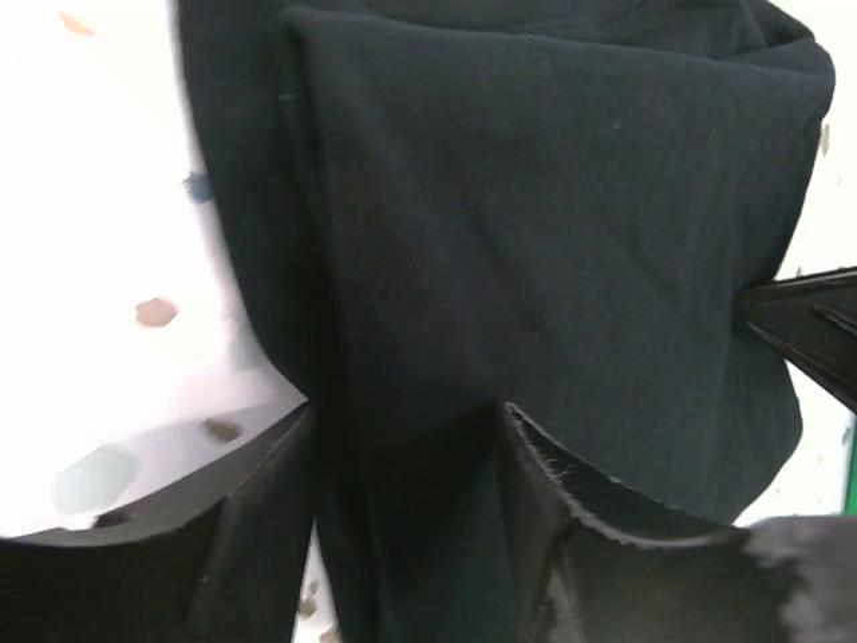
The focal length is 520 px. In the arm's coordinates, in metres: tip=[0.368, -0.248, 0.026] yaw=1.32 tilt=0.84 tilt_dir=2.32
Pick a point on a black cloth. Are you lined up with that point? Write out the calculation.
Black cloth: pixel (486, 201)
Spot straight below the gripper: (406, 411)
Error right in the picture ≈ 0.025 m
Error up in the picture ≈ 0.059 m
Picture right, in the arm's axes = (cos(yaw), sin(yaw)) = (cos(1.32), sin(1.32)) = (0.248, 0.969)
Picture up, in the arm's axes = (-sin(yaw), cos(yaw)) = (-0.969, 0.248)
Move = error right * picture right + error up * picture up = 0.025 * (0.248, 0.969) + 0.059 * (-0.969, 0.248) = (-0.051, 0.039) m
Goal = tip + move = (0.368, -0.248) + (-0.051, 0.039) = (0.317, -0.209) m
Distance to move = sqrt((-0.051)^2 + 0.039^2) = 0.064 m
Lined up (within 0.02 m)? 0.064 >= 0.02, so no
